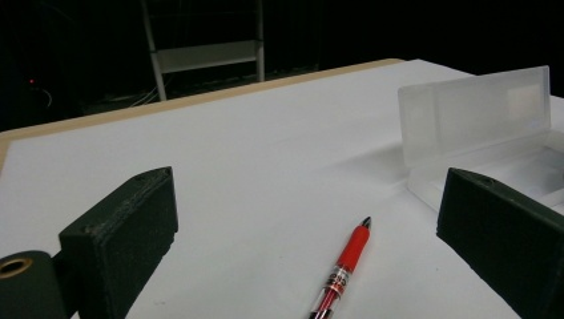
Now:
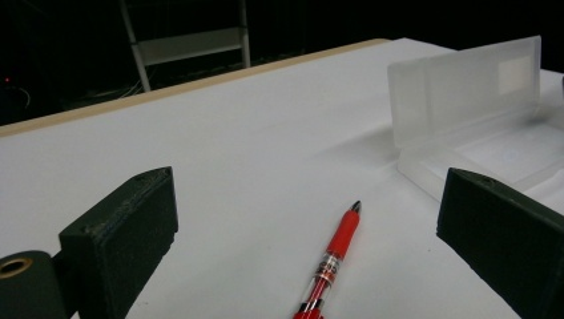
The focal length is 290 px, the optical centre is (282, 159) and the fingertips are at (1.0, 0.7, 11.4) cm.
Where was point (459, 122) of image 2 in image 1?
[469, 145]
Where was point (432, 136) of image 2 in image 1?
[442, 157]
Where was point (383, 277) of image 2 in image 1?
[391, 292]
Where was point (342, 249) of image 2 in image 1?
[352, 262]
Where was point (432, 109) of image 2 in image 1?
[442, 131]
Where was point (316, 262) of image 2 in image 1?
[326, 274]
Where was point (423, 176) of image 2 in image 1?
[433, 195]
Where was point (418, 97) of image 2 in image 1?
[428, 119]
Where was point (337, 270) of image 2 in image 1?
[346, 282]
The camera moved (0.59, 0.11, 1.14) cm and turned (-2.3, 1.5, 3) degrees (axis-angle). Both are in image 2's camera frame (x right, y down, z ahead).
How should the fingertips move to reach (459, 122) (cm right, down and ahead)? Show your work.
Same point in image 1: (469, 145)
Lens distortion: small
Without the rotation = (469, 145) rotated by (2.3, -1.5, -3) degrees = (458, 124)
Disparity in y = 124 - 122 = 2 px, too small to triangulate
Depth by eye ≈ 28.3 cm
Right of the camera ≈ 17.5 cm
Down from the camera ≈ -3.6 cm
Offset = (right, down, depth) - fingertips = (17.5, -3.6, 28.3) - (1.0, 0.7, 11.4) = (16.5, -4.3, 16.9) cm
Between the fingers? no
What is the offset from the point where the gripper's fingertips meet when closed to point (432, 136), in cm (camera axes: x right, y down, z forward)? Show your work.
Same point in image 1: (442, 157)
Lens distortion: small
Without the rotation = (442, 157) rotated by (2.3, -1.5, -3) degrees = (432, 137)
Disparity in y = 137 - 136 = 1 px, too small to triangulate
Depth by eye ≈ 27.1 cm
Right of the camera ≈ 14.2 cm
Down from the camera ≈ -2.2 cm
Offset = (right, down, depth) - fingertips = (14.2, -2.2, 27.1) - (1.0, 0.7, 11.4) = (13.2, -2.9, 15.7) cm
Between the fingers? no
